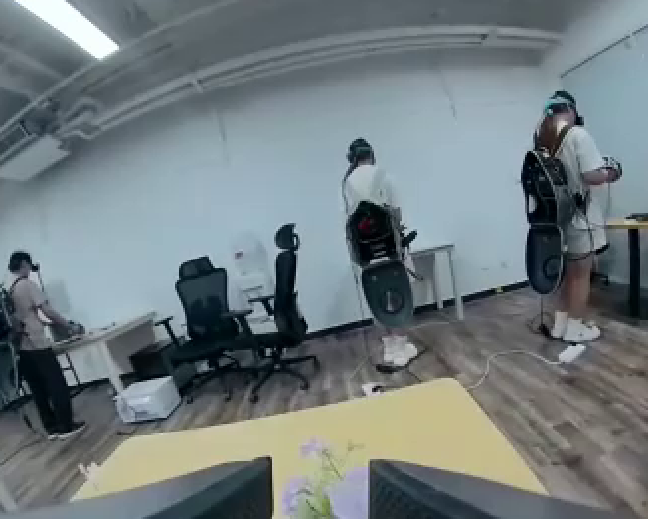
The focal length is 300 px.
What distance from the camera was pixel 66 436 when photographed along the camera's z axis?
6.857 feet

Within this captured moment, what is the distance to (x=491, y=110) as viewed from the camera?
3.604 meters

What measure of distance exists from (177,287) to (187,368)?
0.895 m

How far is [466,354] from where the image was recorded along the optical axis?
2.268 metres

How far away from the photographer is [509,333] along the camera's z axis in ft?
8.035

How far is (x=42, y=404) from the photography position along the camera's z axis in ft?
7.043

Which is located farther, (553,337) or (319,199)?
(319,199)

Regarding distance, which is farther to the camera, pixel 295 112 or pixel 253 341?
pixel 295 112

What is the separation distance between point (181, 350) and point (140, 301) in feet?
4.636

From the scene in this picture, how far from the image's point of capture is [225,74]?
2967 millimetres

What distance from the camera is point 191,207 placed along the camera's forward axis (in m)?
3.525

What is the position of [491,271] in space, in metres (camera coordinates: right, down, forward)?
(2.165, 0.101, 3.668)

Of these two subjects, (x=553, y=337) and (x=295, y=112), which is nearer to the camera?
(x=553, y=337)

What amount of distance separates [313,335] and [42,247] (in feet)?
13.550

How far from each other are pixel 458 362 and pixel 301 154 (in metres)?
2.800

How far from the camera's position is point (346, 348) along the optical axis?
9.852 ft

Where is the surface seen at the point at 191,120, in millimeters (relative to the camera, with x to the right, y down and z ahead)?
(-1600, -1767, 3505)

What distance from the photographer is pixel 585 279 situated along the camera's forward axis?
198.5 centimetres

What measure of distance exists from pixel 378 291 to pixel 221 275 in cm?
157.8

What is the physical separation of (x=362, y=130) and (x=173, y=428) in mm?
3688

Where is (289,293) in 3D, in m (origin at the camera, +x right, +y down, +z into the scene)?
(-0.281, 0.270, 2.426)
